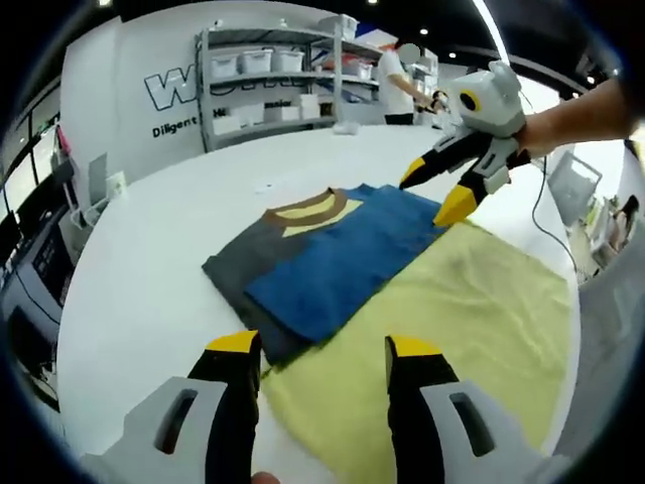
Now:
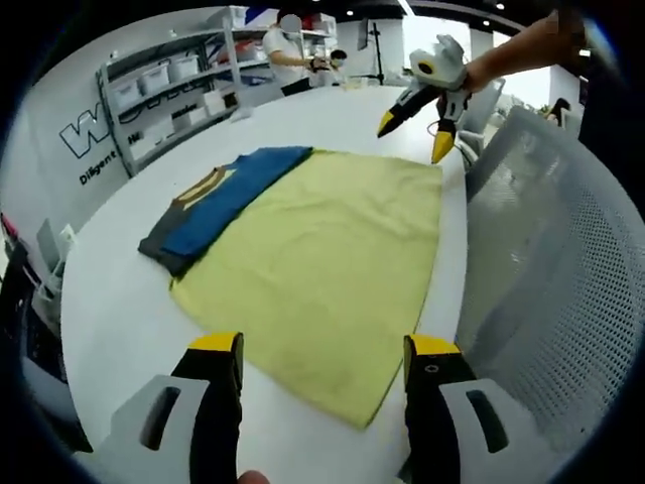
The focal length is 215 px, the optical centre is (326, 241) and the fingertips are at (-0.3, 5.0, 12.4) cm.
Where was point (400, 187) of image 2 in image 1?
[543, 302]
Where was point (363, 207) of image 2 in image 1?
[521, 325]
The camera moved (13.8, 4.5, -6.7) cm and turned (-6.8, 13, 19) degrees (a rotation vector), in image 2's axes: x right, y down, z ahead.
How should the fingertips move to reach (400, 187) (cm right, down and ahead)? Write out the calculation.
Same point in image 1: (543, 302)
Lens distortion: too large to triangulate
Depth by eye ~ 28.4 cm
Right of the camera ~ 10.5 cm
Down from the camera ~ -7.7 cm
From the fingertips = (right, down, depth) - fingertips = (10.5, -7.7, 28.4) - (-0.3, 5.0, 12.4) = (10.8, -12.7, 16.0) cm
Between the fingers? no
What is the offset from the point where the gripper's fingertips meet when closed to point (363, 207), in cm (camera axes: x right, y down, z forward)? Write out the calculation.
Same point in image 1: (521, 325)
Lens distortion: too large to triangulate
Depth by eye ~ 26.0 cm
Right of the camera = (x - centre x) * depth / focal length = (363 - 326) * 26.0 / 215 = 4.5 cm
Down from the camera = (y - centre y) * depth / focal length = (207 - 241) * 26.0 / 215 = -4.1 cm
From the fingertips = (right, down, depth) - fingertips = (4.5, -4.1, 26.0) - (-0.3, 5.0, 12.4) = (4.8, -9.1, 13.6) cm
Between the fingers? no
